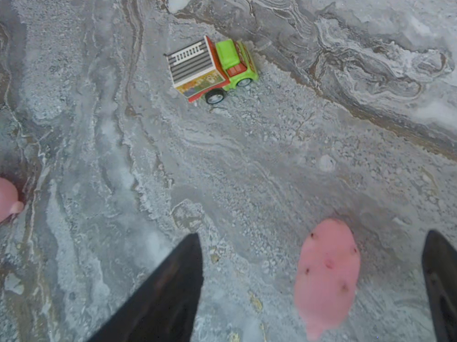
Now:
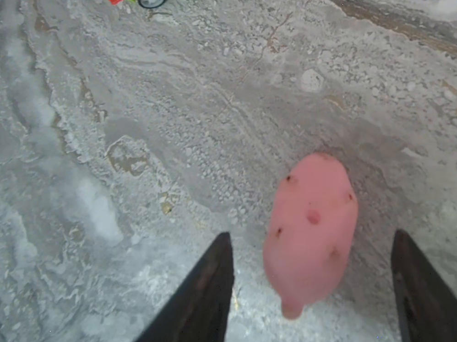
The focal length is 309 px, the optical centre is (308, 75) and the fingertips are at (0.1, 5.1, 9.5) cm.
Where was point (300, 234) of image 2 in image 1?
[320, 275]
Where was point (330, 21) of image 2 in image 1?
[341, 120]
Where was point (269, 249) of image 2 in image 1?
[298, 286]
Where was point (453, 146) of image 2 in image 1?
[429, 218]
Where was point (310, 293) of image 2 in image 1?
[327, 320]
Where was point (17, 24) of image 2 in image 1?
[112, 110]
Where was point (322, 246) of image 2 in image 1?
[335, 283]
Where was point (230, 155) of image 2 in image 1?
[265, 218]
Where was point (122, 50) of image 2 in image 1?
[188, 133]
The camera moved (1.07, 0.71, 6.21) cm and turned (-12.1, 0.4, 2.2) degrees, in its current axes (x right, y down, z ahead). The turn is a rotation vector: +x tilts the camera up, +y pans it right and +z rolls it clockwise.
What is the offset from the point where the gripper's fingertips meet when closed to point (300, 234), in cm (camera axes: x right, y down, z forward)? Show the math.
In image 1: (320, 275)
Lens distortion: small, but non-square pixels can throw off triangulation
Depth by eye ≈ 9.8 cm
Right of the camera ≈ -0.3 cm
Down from the camera ≈ 4.7 cm
From the fingertips = (right, down, depth) − fingertips = (-0.3, 4.7, 9.8) − (0.1, 5.1, 9.5) = (-0.4, -0.4, 0.3) cm
Between the fingers? yes
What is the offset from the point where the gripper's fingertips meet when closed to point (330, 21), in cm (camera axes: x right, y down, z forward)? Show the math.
In image 1: (341, 120)
Lens distortion: small, but non-square pixels can throw off triangulation
Depth by eye ≈ 14.9 cm
Right of the camera ≈ 1.1 cm
Down from the camera ≈ -2.4 cm
From the fingertips = (right, down, depth) − fingertips = (1.1, -2.4, 14.9) − (0.1, 5.1, 9.5) = (1.0, -7.5, 5.4) cm
Between the fingers? no
